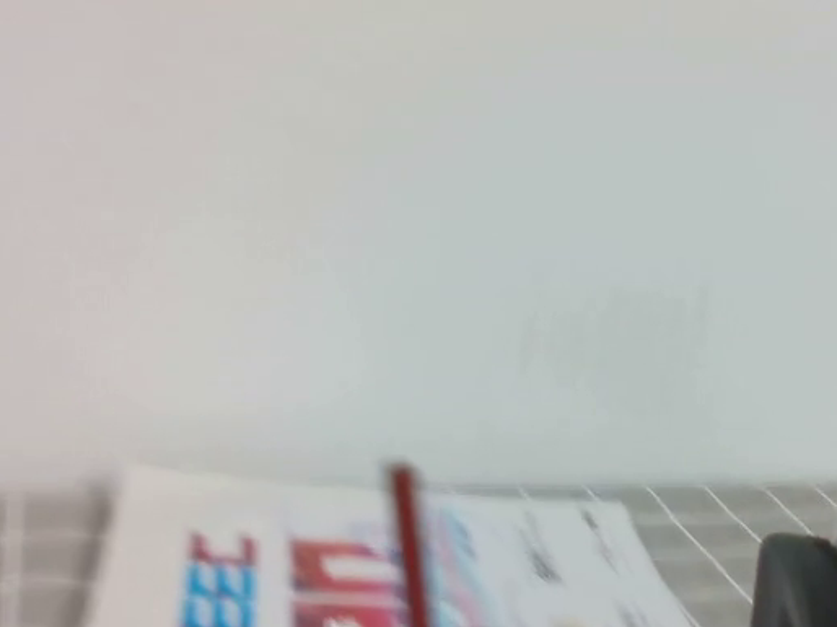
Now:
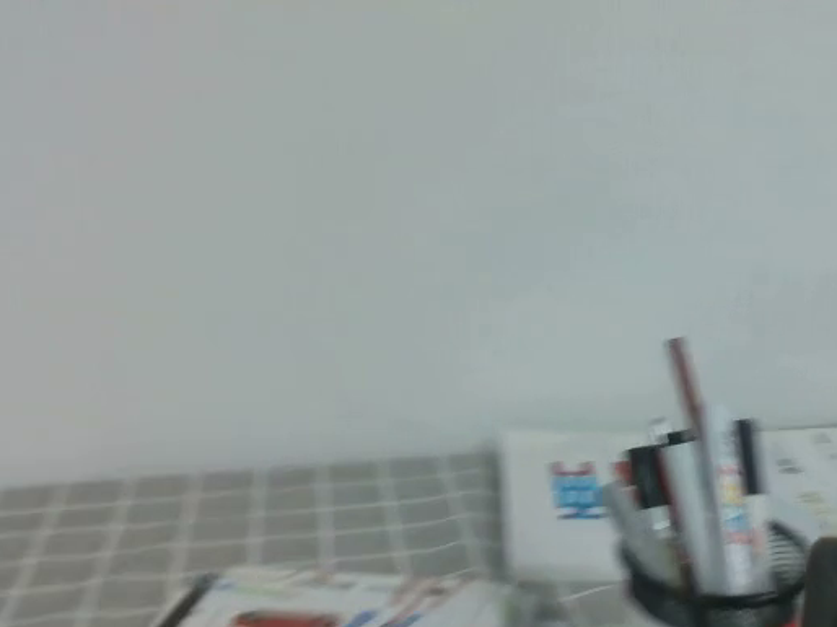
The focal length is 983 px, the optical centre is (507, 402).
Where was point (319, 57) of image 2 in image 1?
out of view
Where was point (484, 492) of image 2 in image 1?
[67, 581]
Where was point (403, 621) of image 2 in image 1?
out of view
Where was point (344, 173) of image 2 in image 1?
out of view
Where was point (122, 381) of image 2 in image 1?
out of view
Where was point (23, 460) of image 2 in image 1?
out of view
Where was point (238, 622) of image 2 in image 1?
out of view
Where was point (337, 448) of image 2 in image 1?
out of view
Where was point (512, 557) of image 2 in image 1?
out of view
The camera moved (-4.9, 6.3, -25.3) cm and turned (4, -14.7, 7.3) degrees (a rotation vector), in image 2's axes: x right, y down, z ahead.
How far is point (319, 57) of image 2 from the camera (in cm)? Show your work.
In image 1: out of view, so can't triangulate
Depth by eye ≈ 65.3 cm
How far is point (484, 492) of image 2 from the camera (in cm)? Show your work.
In image 1: (67, 581)
Lens distortion: small
With the camera's turn undone = (67, 581) rotated by (-4, 14.7, -7.3) degrees = (367, 674)
Shift in y = 674 − 492 = 182 px
Pixels from centre = 674 − 402 = 272 px
Depth = (focal length × move down − pixels from centre × move ahead) / shift = (983 × 6.3 − 272 × (-25.3)) / 182 = (6192.9 − (-6881.6)) / 182 = 13074.5 / 182 = 71.8 cm
